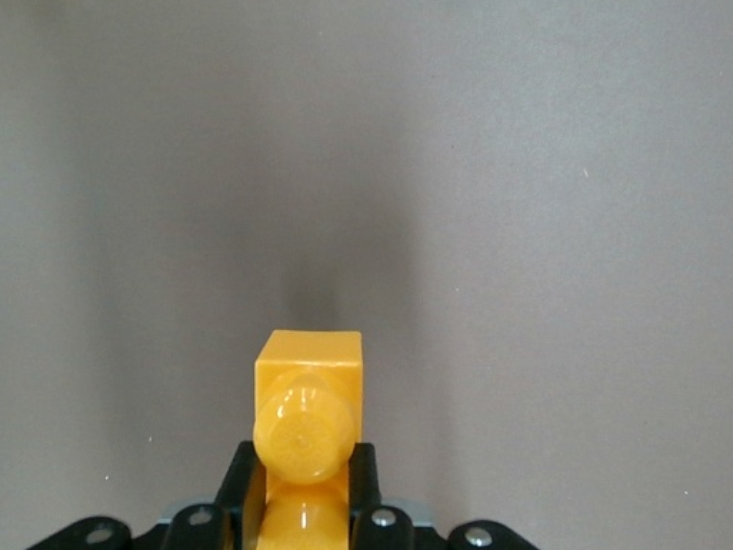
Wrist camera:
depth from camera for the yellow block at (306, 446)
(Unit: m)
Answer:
The z-distance from the camera to the yellow block at (306, 446) is 0.135 meters.
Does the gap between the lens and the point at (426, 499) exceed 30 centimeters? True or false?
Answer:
true
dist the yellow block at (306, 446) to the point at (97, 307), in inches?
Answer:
Measured point to point, the yellow block at (306, 446) and the point at (97, 307) are 13.0 inches apart.
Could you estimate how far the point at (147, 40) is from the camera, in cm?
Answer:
In this image, the depth of the point at (147, 40) is roughly 35.6 centimeters.
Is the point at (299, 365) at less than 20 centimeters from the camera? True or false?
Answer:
true
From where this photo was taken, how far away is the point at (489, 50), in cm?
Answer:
The z-distance from the camera to the point at (489, 50) is 32.9 centimeters.
